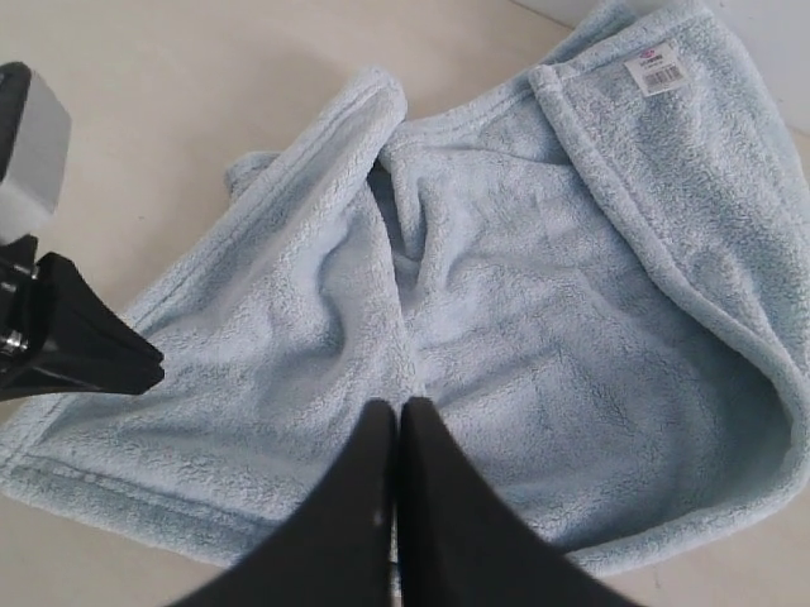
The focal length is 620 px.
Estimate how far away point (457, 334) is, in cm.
37.2
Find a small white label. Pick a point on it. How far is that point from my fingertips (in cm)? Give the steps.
Where the fingertips would meet: at (400, 443), depth ~ 12.0 cm
Small white label: at (658, 66), depth ~ 42.3 cm
Ahead = object depth - fingertip depth = 42.3 - 12.0 = 30.3 cm
Right of the fingertips ~ 17.3 cm
Down from the fingertips ~ -17.5 cm
Straight-line distance = sqrt(ahead**2 + right**2 + down**2) = sqrt(30.3**2 + 17.3**2 + (-17.5)**2) = 39.0 cm
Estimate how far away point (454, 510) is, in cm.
7.9
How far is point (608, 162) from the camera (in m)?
0.409
